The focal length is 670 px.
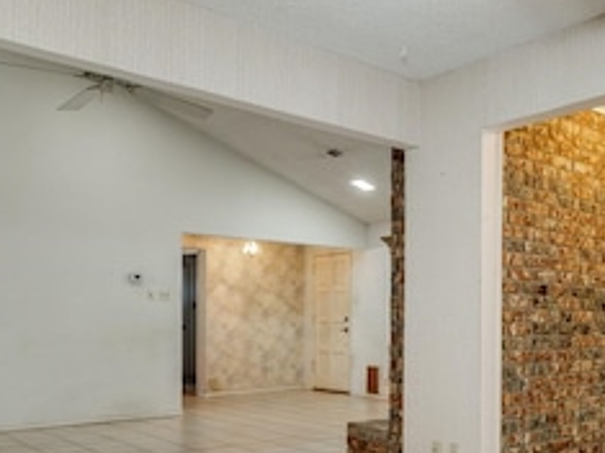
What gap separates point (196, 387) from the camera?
1053 centimetres

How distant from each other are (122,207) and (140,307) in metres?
1.14

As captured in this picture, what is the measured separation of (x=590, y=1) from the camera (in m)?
3.08

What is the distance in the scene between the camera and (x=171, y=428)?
7670 mm

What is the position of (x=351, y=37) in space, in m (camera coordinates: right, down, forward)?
(0.30, -0.97, 3.78)

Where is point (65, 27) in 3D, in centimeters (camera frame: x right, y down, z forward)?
(-89, -79, 336)

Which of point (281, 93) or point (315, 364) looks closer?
point (281, 93)

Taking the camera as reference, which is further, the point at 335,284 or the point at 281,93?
the point at 335,284

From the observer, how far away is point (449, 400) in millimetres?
3859

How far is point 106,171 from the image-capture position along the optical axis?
854 centimetres

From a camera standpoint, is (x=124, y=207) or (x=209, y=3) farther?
(x=124, y=207)

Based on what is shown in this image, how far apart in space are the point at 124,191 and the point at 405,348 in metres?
5.16

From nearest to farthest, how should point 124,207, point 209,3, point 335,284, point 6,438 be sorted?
1. point 209,3
2. point 6,438
3. point 124,207
4. point 335,284

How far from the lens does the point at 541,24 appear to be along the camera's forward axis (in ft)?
11.1

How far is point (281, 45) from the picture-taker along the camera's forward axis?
388cm

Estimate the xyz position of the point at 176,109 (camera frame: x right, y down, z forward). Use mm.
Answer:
(-1258, -1252, 8676)

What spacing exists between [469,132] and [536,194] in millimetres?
577

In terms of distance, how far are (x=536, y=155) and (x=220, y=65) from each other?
6.10ft

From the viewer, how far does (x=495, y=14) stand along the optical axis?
3.31 m

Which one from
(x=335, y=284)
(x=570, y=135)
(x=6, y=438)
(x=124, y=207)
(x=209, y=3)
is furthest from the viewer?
(x=335, y=284)

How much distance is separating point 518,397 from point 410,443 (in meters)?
0.78

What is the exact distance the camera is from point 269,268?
11.2 m

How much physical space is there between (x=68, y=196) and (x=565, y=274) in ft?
19.0
